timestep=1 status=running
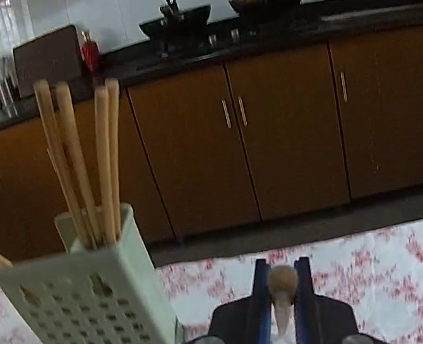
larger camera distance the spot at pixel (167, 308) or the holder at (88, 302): spot at pixel (167, 308)
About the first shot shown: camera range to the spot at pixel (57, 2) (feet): 5.9
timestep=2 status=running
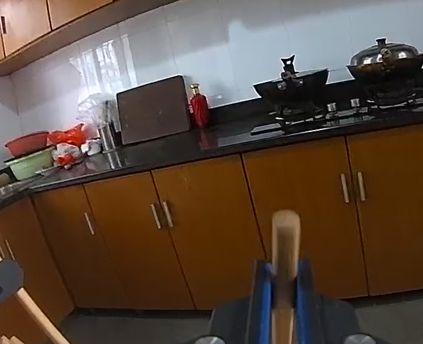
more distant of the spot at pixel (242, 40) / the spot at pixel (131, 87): spot at pixel (131, 87)
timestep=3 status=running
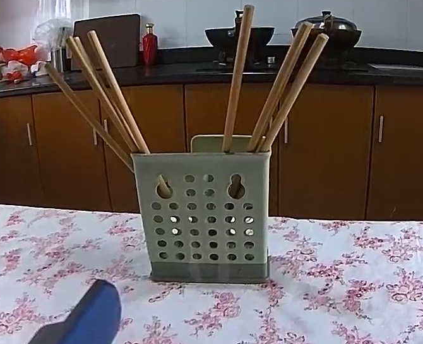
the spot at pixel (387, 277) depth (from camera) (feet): 1.2
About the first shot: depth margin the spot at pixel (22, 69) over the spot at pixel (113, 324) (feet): 5.2
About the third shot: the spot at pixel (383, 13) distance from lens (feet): 5.7
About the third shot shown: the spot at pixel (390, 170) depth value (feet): 4.7
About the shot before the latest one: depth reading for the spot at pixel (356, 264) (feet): 4.4
